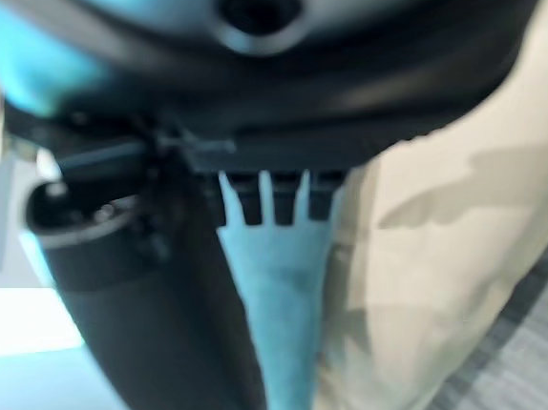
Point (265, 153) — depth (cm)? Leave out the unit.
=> 6.9
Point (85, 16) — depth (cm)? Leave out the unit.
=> 4.3
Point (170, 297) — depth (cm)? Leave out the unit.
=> 6.8
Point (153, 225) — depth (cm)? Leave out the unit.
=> 6.4
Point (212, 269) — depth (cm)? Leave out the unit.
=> 7.7
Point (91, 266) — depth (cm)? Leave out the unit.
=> 6.1
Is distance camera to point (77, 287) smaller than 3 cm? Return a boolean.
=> False
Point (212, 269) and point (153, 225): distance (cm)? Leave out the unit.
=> 2.1
